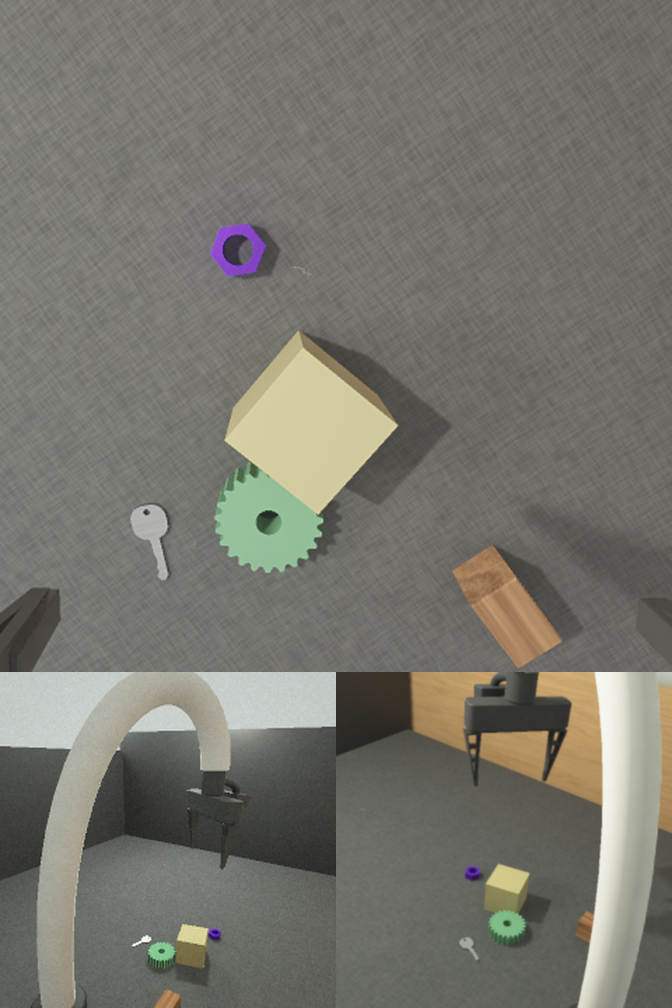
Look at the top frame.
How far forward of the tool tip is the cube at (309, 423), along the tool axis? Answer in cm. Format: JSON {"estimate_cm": 17.1}
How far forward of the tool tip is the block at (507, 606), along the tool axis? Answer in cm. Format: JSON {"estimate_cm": 19.2}
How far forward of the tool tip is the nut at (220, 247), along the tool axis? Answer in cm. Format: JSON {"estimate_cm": 21.5}
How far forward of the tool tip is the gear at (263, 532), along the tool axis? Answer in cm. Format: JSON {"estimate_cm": 21.3}
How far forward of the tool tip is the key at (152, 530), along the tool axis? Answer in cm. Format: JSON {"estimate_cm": 22.9}
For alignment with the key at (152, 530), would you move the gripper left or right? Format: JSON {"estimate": "left"}
